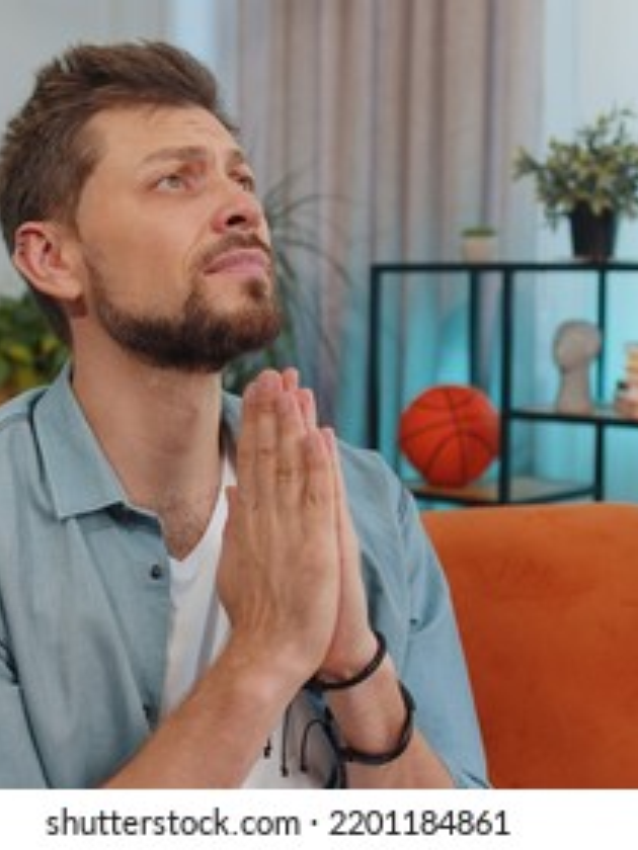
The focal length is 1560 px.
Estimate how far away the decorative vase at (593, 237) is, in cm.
326.4
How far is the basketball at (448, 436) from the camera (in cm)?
345.5
